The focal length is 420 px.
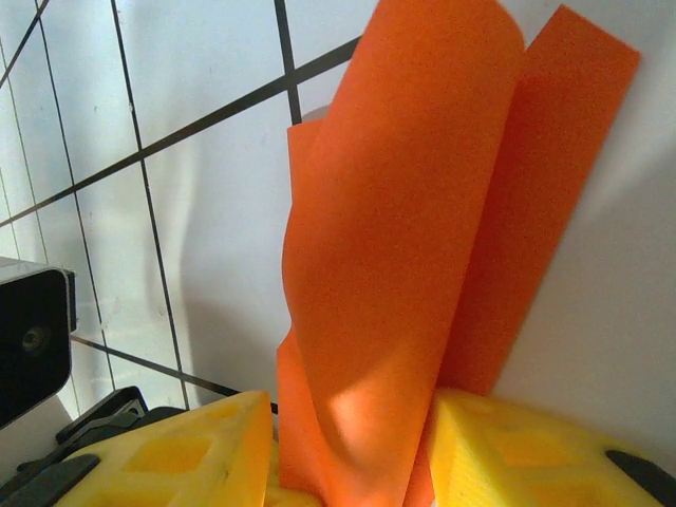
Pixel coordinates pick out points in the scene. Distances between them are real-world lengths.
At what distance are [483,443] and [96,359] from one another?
281 millimetres

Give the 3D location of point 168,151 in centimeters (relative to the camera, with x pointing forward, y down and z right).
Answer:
(16.2, -4.2, -6.6)

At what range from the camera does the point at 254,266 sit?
13.7 cm

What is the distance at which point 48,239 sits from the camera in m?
0.306

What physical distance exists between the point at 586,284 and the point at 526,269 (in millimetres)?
10

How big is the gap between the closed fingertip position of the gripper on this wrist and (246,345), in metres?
0.065

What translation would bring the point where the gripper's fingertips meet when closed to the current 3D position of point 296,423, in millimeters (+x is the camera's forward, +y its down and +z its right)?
(11, 7, -12)

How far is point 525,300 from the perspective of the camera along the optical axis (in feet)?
0.260

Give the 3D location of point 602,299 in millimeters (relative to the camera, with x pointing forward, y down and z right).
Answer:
(71, 7, 45)

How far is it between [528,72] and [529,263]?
0.111 feet

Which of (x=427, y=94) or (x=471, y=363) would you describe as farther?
(x=471, y=363)

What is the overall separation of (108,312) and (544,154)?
0.246 metres

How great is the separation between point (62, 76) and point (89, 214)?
0.077 metres

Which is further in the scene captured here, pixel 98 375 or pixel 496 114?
pixel 98 375

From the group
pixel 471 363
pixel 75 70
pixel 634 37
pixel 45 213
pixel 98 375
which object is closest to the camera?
pixel 634 37

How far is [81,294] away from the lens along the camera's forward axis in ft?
0.893

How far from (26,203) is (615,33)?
397 millimetres

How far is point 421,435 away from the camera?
0.299ft

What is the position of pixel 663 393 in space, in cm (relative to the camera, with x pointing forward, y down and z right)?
(6.7, 2.2, 5.3)

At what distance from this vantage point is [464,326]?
3.47 inches

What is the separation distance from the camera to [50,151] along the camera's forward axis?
0.877ft

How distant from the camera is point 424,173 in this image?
0.223 feet

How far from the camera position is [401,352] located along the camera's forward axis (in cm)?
7.8

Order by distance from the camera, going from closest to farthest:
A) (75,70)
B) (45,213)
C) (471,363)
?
(471,363) < (75,70) < (45,213)

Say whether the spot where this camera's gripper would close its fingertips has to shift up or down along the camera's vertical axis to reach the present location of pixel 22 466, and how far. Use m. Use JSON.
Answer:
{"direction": "down", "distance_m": 0.036}

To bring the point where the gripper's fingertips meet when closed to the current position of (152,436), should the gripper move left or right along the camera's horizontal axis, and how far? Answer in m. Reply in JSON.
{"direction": "left", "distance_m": 0.034}

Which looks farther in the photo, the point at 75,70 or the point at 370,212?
the point at 75,70
